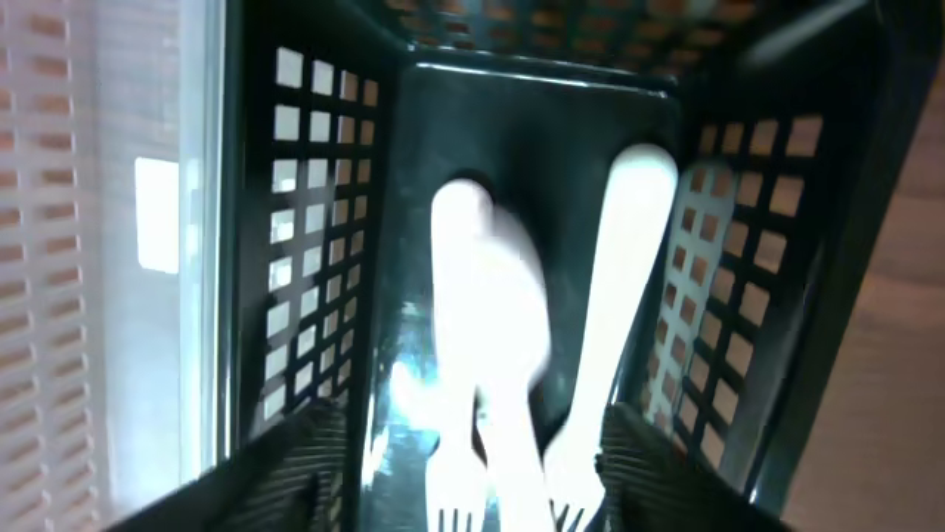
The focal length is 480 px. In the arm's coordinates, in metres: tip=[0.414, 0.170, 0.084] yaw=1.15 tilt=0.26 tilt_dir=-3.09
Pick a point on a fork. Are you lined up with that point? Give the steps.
Fork: pixel (641, 182)
Where the gripper would land: (490, 342)
Offset right in the picture ≈ 0.046 m
Offset up in the picture ≈ 0.049 m
Picture right, in the arm's axes = (cos(yaw), sin(yaw)) = (cos(1.15), sin(1.15)) = (0.408, 0.913)
Picture up, in the arm's axes = (-sin(yaw), cos(yaw)) = (-0.913, 0.408)
Move = offset right × picture right + offset up × picture up = 0.046 × (0.408, 0.913) + 0.049 × (-0.913, 0.408) = (-0.026, 0.062) m
Target = tip + move = (0.414, 0.170) + (-0.026, 0.062) = (0.388, 0.232) m
Length of the move = √((-0.026)² + 0.062²) = 0.067 m
Lined up (within 0.02 m)? 0.067 ≥ 0.02, so no
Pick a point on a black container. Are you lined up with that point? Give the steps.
Black container: pixel (504, 89)
Where the gripper would land: (490, 342)
Offset right in the picture ≈ 0.002 m
Offset up in the picture ≈ 0.080 m
Picture right, in the arm's axes = (cos(yaw), sin(yaw)) = (cos(1.15), sin(1.15)) = (0.408, 0.913)
Picture up, in the arm's axes = (-sin(yaw), cos(yaw)) = (-0.913, 0.408)
Move = offset right × picture right + offset up × picture up = 0.002 × (0.408, 0.913) + 0.080 × (-0.913, 0.408) = (-0.072, 0.034) m
Target = tip + move = (0.414, 0.170) + (-0.072, 0.034) = (0.342, 0.204) m
Length of the move = √((-0.072)² + 0.034²) = 0.080 m
Lined up (within 0.02 m)? 0.080 ≥ 0.02, so no
